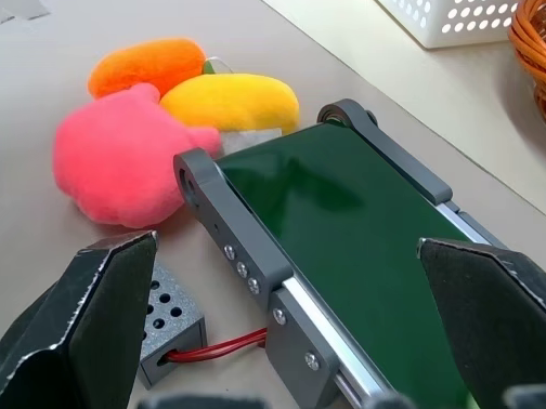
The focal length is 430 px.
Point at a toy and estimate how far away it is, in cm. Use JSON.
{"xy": [116, 145], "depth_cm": 25.5}
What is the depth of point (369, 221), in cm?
21.4
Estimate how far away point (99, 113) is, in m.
0.266
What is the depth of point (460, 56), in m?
0.440
